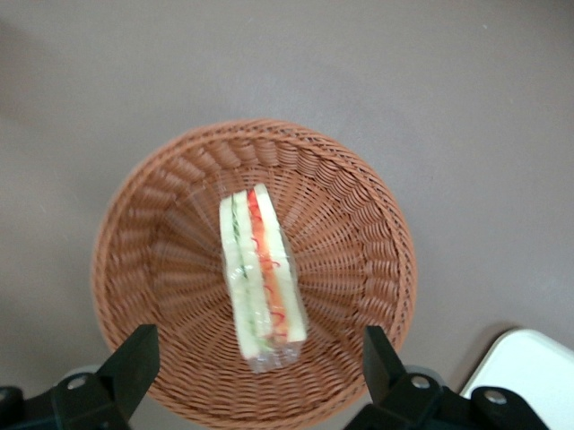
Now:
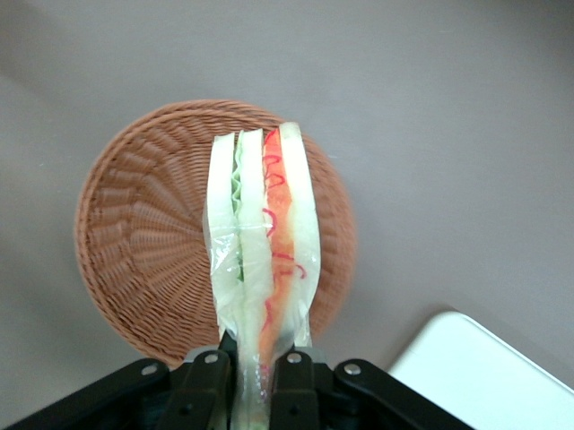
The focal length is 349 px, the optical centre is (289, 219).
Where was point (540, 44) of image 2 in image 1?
out of view
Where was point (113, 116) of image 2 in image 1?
[123, 146]
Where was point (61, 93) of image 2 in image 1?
[61, 126]
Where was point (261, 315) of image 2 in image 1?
moved
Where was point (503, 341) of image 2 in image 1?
out of view
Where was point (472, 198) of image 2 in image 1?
[528, 203]
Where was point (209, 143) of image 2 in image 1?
[236, 169]
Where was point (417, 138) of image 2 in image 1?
[464, 143]
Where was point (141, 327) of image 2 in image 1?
[175, 385]
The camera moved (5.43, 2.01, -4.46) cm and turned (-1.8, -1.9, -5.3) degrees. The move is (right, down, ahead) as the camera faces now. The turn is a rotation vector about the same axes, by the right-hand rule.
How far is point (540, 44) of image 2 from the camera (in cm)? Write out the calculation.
Match in image 1: out of view, so can't triangulate
Depth by eye ~ 37.7 cm
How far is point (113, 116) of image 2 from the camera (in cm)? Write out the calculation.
Match in image 1: (123, 146)
Lens distortion: small
Without the rotation = (123, 146) rotated by (1.8, 1.9, 5.3) degrees = (144, 121)
Parallax in x = 144 - 113 = 31 px
Pixels from centre = 144 - 289 = -145 px
Depth = (focal length * move right - pixels from centre * move ahead) / parallax = (349 * 5.43 - (-145) * (-4.46)) / 31 = (1895.07 - 646.7) / 31 = 1248.37 / 31 = 40.3 cm
